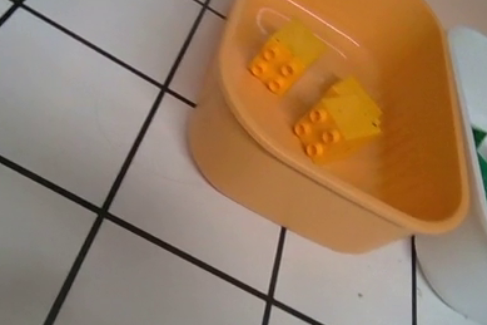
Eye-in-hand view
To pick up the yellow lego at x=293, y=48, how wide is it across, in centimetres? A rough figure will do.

3 cm

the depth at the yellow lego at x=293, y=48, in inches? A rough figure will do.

13 in

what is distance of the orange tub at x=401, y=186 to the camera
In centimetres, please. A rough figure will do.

32 cm

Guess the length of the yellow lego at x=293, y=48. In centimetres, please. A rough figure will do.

5 cm

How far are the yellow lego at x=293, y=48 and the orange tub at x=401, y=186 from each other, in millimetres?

115 mm

